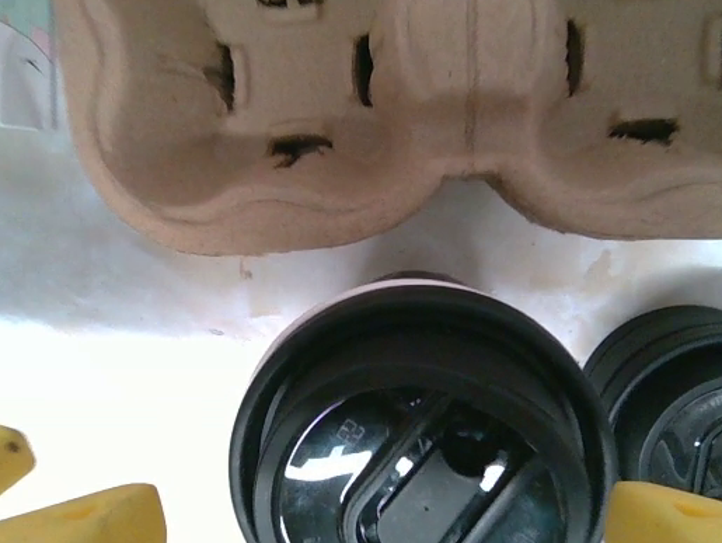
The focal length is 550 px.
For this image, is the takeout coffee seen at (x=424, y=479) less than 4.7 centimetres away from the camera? No.
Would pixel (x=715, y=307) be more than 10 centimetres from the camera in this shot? Yes.
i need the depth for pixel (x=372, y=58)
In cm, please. 16.9 centimetres.
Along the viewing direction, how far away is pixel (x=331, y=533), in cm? 11.5 centimetres.
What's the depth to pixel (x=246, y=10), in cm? 17.9 centimetres.
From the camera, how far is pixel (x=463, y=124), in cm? 14.4 centimetres.
